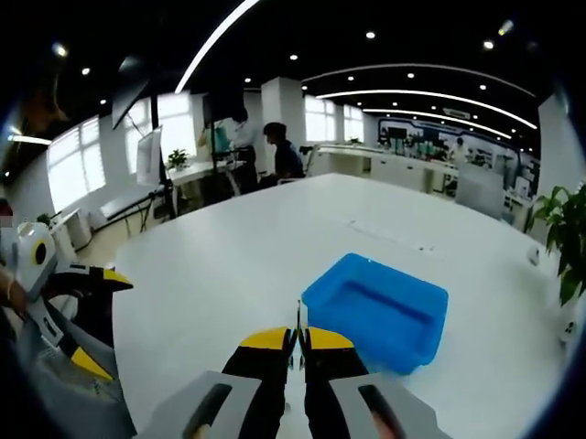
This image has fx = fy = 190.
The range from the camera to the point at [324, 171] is 3.085 meters.
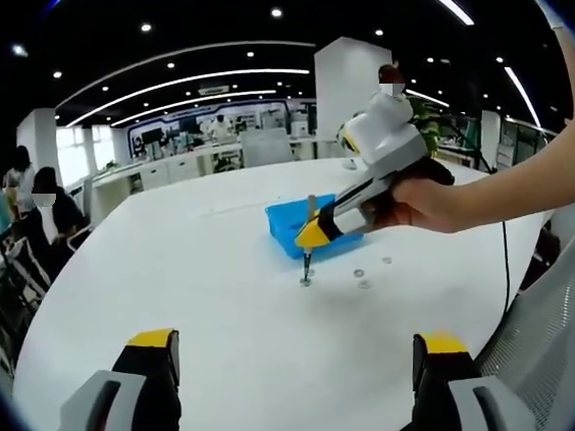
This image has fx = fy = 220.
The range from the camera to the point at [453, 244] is 0.335 meters.
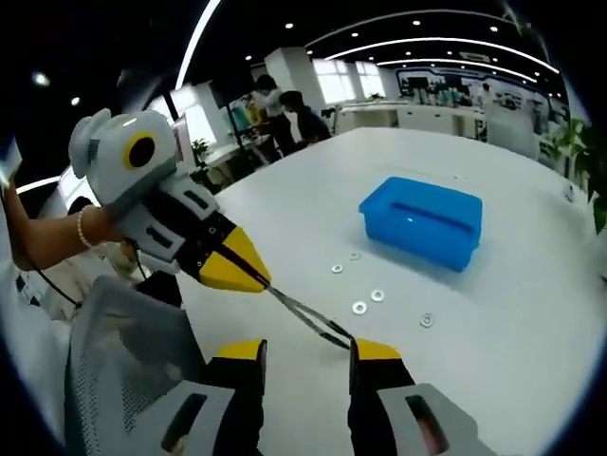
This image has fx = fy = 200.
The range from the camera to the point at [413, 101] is 3.657 meters.
